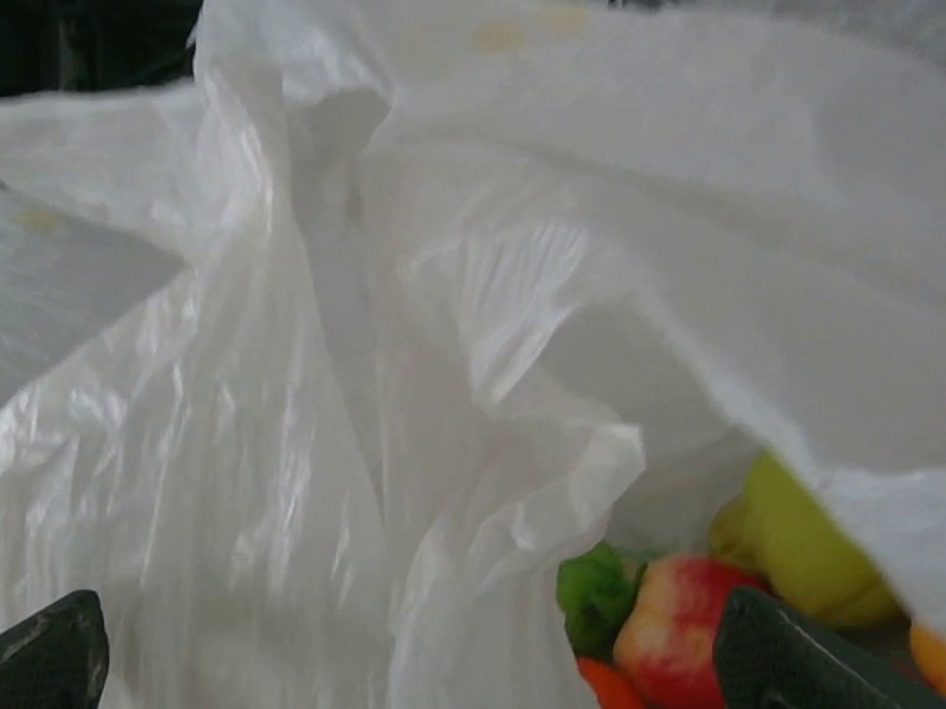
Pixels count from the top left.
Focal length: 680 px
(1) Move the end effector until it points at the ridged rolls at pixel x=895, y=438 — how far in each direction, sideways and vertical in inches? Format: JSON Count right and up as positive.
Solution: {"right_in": null, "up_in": null}
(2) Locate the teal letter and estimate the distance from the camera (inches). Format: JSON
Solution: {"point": null, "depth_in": null}
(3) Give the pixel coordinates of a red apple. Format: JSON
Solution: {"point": [681, 633]}
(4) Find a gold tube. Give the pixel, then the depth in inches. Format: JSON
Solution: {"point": null, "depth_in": null}
